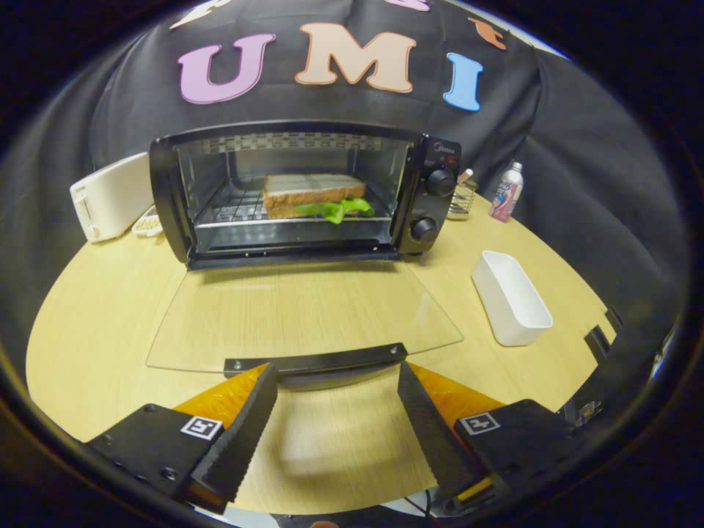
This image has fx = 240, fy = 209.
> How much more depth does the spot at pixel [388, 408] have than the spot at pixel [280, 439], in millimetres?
32 millimeters
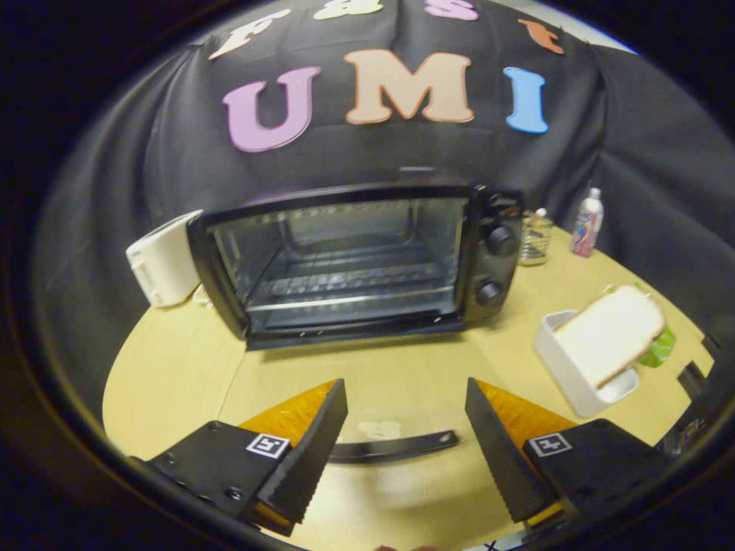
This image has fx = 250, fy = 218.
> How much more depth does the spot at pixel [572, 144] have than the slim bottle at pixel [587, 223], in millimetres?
153 millimeters
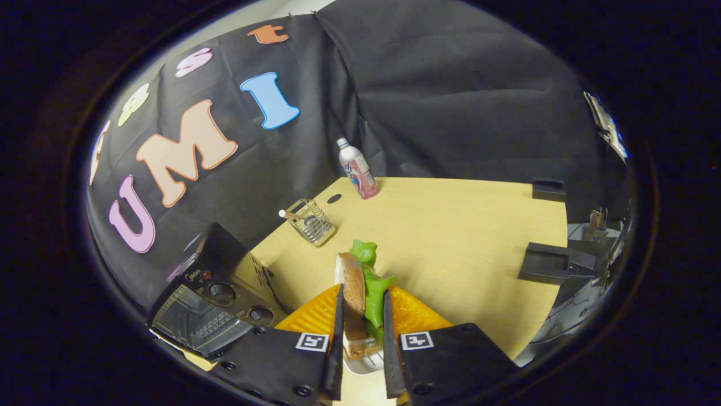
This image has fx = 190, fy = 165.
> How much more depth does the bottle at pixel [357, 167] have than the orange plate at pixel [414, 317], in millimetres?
399 millimeters
